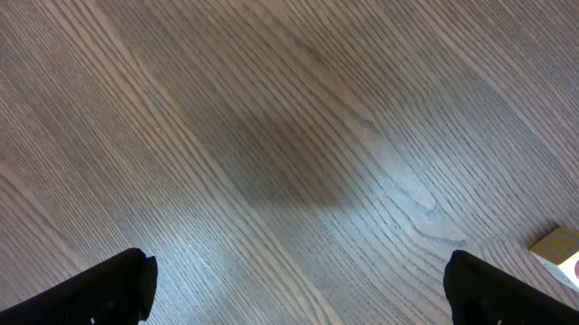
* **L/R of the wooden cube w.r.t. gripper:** Right.
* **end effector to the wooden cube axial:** 0.09 m.
